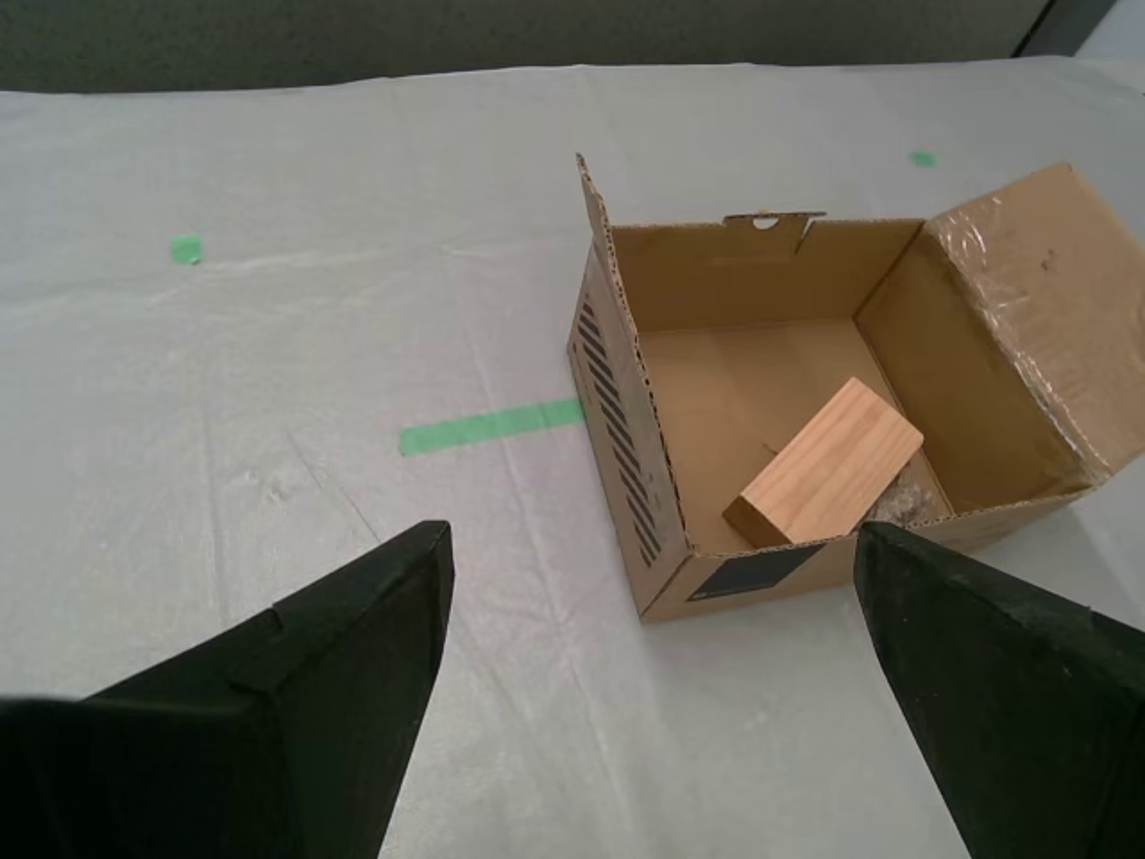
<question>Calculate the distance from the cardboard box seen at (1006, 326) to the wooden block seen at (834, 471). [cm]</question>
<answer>Around 13.0 cm.</answer>
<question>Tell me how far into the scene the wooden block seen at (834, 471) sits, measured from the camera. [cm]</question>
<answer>42.0 cm, roughly.</answer>
